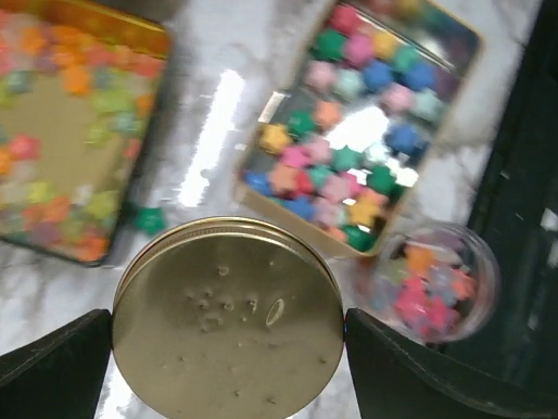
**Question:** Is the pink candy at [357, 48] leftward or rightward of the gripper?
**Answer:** right

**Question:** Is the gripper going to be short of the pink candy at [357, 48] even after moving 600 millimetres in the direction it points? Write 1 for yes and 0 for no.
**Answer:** 0

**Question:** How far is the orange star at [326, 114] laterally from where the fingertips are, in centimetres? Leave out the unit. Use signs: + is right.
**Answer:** +7

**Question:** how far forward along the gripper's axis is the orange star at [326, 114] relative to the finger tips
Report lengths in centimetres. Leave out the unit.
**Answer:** 22

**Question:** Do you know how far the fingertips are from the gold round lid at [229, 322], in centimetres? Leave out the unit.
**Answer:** 1

